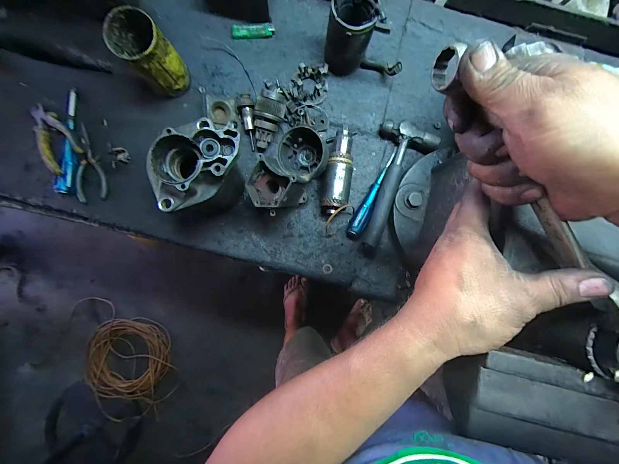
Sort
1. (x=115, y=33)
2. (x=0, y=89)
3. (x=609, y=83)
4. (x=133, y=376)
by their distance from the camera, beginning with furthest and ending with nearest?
1. (x=133, y=376)
2. (x=0, y=89)
3. (x=115, y=33)
4. (x=609, y=83)

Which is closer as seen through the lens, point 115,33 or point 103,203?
point 115,33

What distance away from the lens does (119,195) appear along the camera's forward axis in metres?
0.485

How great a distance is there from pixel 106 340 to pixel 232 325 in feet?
1.733

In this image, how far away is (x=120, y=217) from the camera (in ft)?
1.583

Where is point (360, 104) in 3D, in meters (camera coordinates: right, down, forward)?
(0.097, -0.244, 0.496)

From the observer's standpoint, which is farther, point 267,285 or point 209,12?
point 267,285

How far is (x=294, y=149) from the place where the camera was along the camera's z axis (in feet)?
1.496

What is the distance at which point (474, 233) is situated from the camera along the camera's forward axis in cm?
20.7

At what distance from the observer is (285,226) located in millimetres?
485

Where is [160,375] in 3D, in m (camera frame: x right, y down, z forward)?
(-0.662, 0.640, 1.159)

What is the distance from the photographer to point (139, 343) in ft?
3.777

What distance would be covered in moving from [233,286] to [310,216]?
1.010 metres

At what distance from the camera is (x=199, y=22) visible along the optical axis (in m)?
0.484

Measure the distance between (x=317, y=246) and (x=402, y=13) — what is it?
1.576ft

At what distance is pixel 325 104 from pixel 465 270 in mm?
411

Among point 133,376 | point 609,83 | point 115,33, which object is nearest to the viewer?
point 609,83

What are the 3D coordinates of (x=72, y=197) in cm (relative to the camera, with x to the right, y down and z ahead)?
(-42.9, -6.3, 47.2)

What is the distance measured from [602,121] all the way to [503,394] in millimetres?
202

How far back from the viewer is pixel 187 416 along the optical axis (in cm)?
127.0

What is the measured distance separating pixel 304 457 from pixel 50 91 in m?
0.695

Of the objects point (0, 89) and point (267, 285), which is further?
point (267, 285)

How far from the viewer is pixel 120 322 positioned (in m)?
1.175
